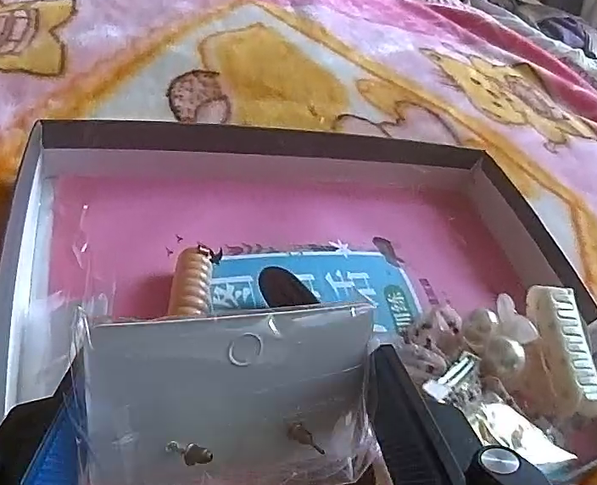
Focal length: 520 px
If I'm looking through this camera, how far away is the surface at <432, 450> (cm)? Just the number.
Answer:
8.3
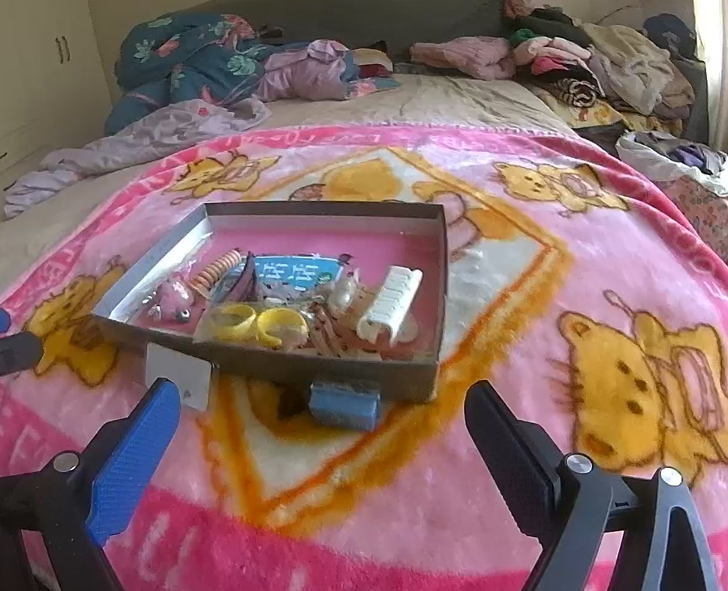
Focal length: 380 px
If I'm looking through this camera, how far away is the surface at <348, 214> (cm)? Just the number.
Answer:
42.1
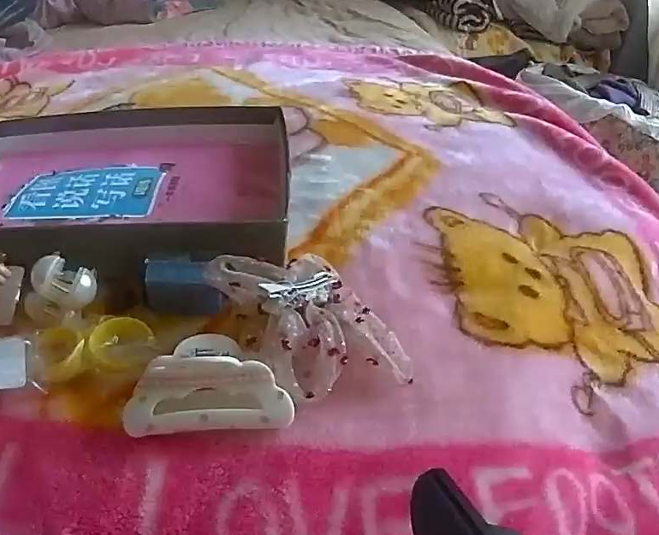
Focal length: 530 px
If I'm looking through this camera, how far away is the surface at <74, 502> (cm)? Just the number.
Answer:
19.0
